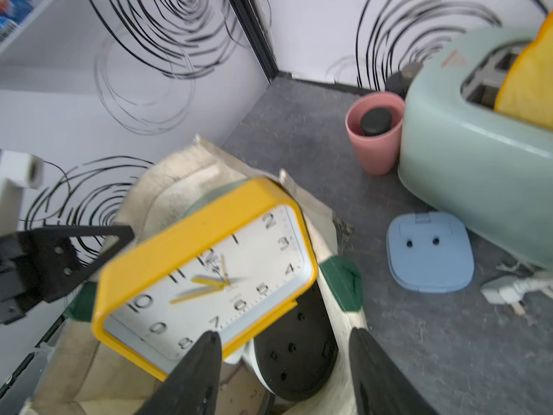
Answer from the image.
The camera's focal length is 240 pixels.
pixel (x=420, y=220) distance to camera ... 30.1 centimetres
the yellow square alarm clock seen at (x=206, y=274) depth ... 16.1 centimetres
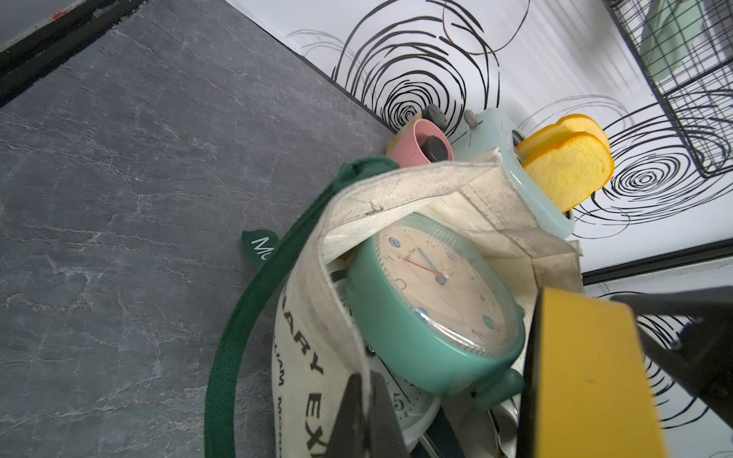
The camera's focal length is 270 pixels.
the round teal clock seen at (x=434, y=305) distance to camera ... 15.1 centimetres
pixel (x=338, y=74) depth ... 49.1 centimetres
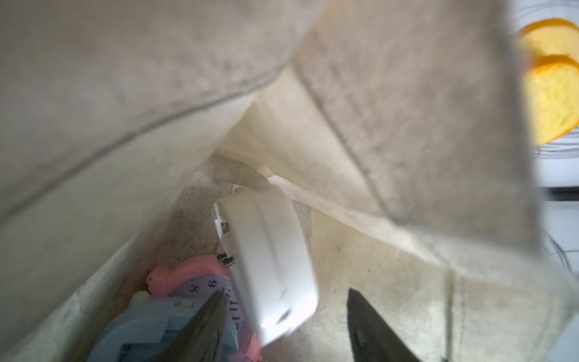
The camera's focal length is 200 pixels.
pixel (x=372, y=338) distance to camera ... 6.7 centimetres
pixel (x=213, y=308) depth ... 7.9 centimetres
